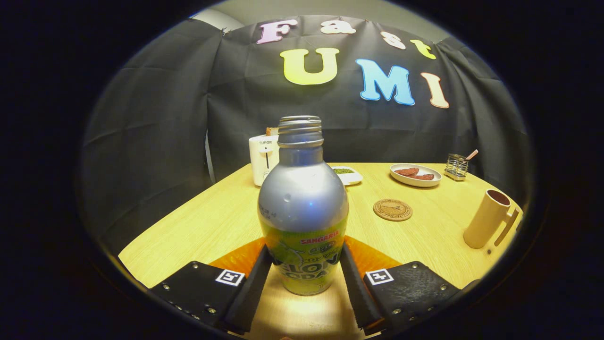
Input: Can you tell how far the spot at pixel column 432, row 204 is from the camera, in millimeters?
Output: about 279 mm
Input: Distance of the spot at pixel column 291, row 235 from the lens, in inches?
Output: about 3 in
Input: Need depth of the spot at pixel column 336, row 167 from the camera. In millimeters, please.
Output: about 572 mm
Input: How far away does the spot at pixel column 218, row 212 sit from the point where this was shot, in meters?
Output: about 0.30 m
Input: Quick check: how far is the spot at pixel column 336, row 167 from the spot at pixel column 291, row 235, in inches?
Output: about 20 in
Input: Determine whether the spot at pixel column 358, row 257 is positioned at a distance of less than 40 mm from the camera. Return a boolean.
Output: false
